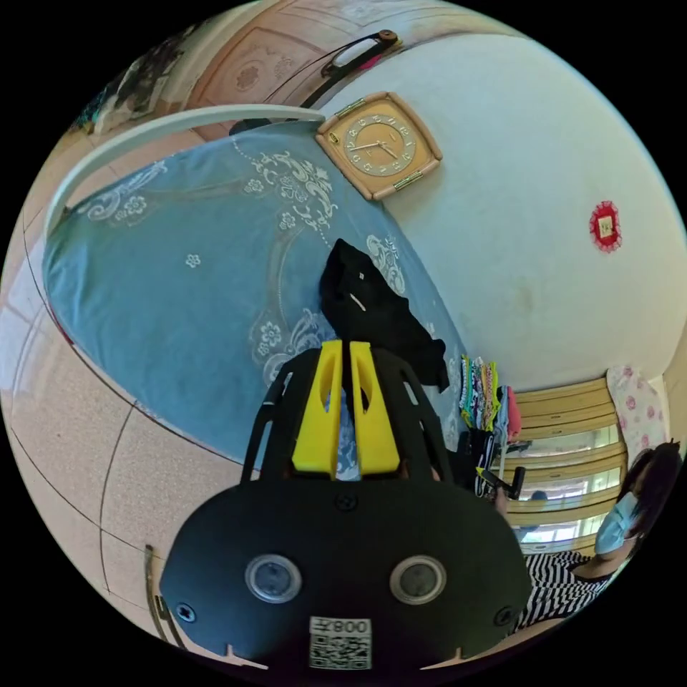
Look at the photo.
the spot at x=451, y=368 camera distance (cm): 106
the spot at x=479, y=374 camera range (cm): 112
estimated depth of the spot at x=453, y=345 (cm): 117
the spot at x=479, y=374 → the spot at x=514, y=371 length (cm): 70
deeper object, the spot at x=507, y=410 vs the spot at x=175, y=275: spot at x=507, y=410
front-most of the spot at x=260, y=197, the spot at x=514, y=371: spot at x=260, y=197
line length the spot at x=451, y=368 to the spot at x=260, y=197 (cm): 116
